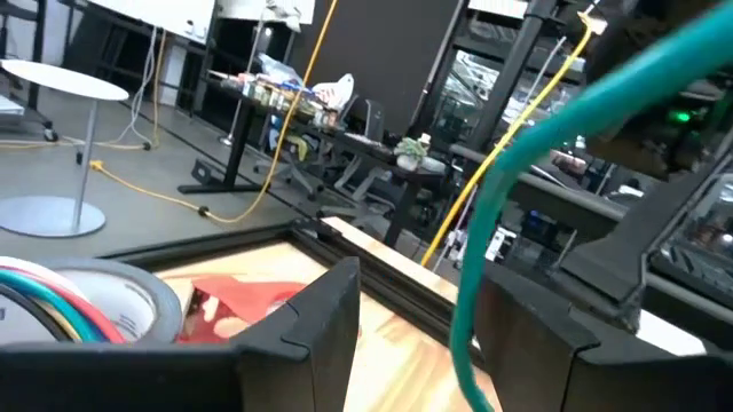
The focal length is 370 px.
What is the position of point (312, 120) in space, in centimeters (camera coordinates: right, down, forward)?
(-32.8, -50.8, 210.9)

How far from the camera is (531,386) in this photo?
6.7 cm

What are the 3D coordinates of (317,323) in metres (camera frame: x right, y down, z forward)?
(-0.009, 0.020, 0.065)

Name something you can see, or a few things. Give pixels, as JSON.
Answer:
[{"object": "green strand", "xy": [479, 220]}]

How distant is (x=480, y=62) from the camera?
323.0 centimetres

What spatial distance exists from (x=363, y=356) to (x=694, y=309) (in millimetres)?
612

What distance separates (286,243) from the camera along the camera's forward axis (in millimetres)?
521

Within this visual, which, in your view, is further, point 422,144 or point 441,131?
point 441,131

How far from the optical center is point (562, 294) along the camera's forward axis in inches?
14.28

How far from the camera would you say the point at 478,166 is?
857mm

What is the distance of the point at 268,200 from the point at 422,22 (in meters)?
2.048

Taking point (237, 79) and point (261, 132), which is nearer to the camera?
point (237, 79)

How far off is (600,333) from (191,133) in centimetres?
443.7

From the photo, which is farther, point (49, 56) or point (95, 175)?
point (49, 56)

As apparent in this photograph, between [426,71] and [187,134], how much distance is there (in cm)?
254.9

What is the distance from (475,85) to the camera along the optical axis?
3.275 meters

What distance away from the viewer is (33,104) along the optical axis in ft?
8.458

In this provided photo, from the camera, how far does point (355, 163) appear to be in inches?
112.69
